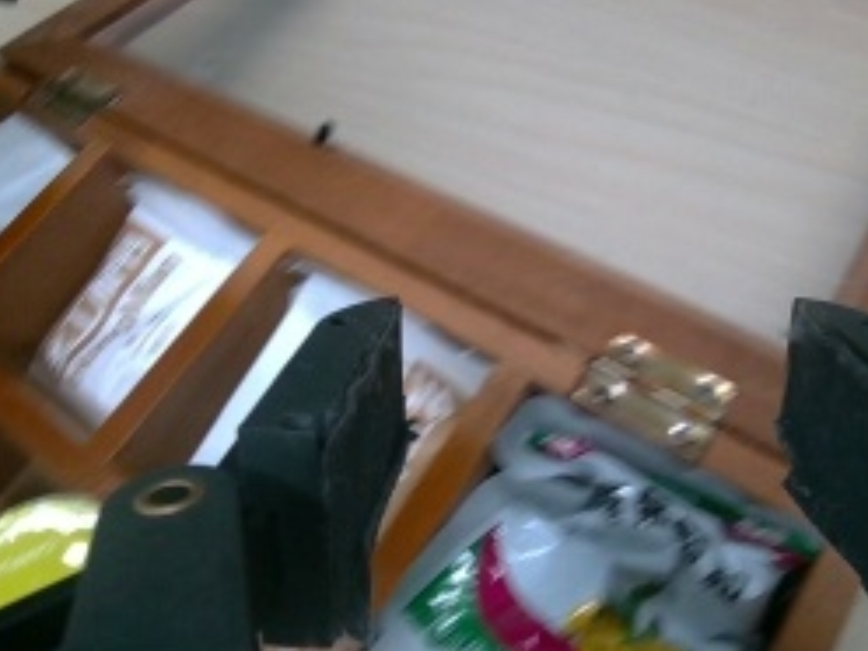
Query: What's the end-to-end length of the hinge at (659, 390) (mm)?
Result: Along its longest axis, the hinge at (659, 390) measures 25 mm.
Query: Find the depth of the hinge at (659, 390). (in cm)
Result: Relative to the camera, the hinge at (659, 390) sits at a depth of 13.4 cm.
